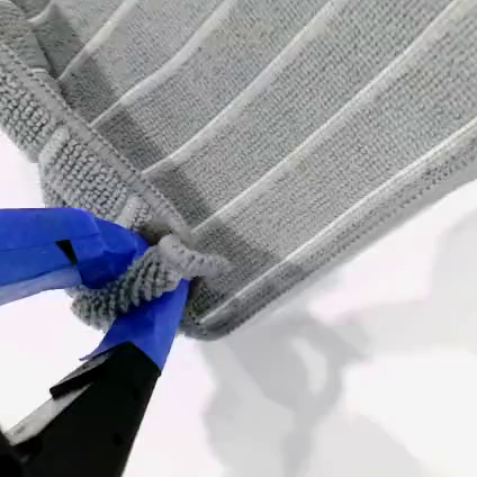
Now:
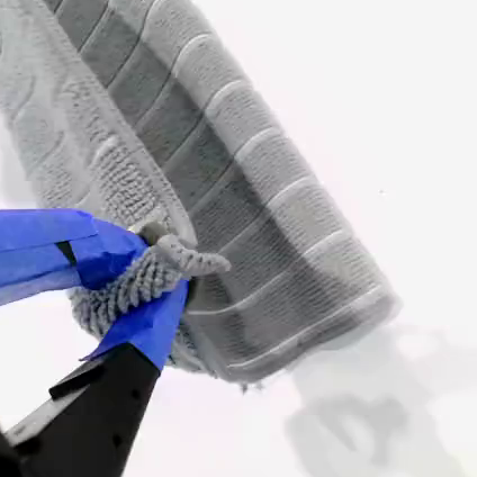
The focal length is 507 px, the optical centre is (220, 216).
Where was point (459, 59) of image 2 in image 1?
out of view
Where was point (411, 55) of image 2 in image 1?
out of view
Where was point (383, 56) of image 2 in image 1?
out of view
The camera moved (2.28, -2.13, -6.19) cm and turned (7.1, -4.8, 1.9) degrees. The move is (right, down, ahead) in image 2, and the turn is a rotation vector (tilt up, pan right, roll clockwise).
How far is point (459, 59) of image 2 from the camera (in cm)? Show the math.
Match in image 1: out of view, so can't triangulate
Depth ≈ 17.7 cm
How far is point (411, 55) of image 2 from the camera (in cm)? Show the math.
Match in image 1: out of view, so can't triangulate
Depth ≈ 18.3 cm
